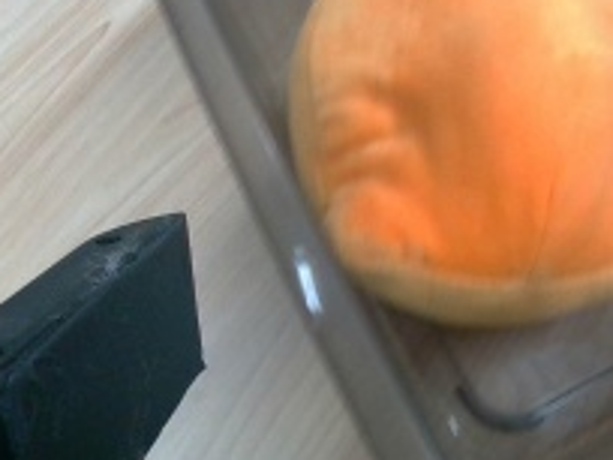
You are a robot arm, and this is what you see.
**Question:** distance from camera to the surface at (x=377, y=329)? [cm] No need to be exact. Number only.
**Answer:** 25

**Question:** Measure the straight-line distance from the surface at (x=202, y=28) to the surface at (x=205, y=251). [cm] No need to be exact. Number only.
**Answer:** 11

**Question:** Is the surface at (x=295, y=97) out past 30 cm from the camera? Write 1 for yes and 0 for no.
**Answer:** 0

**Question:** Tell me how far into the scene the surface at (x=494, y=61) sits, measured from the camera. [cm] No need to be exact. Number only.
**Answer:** 16

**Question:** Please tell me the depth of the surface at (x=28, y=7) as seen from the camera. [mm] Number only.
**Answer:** 337

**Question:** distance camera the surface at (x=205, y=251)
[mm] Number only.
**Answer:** 275

